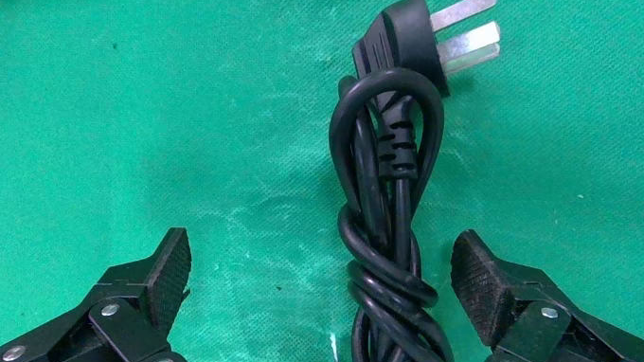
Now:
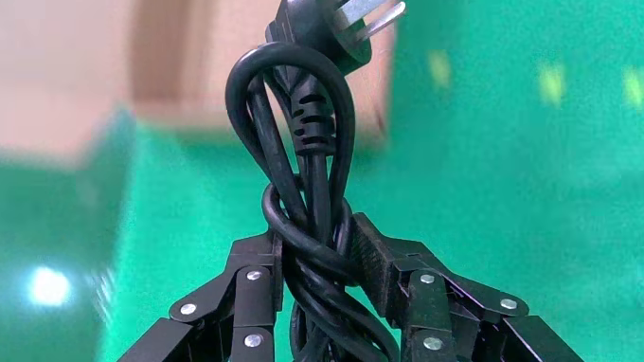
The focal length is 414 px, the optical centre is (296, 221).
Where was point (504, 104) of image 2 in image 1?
out of view
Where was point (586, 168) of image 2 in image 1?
out of view
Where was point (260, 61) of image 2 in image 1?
moved
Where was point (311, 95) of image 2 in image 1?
moved
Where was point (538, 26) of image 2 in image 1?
out of view
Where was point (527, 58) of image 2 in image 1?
out of view
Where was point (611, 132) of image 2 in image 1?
out of view
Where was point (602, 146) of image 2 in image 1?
out of view
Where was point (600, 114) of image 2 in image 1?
out of view
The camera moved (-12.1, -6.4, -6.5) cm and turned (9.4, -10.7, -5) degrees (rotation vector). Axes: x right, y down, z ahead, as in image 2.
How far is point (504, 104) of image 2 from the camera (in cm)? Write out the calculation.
Match in image 1: out of view, so can't triangulate
Estimated depth ≈ 27.4 cm
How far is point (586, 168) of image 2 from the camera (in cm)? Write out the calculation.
Match in image 1: out of view, so can't triangulate
Estimated depth ≈ 25.9 cm
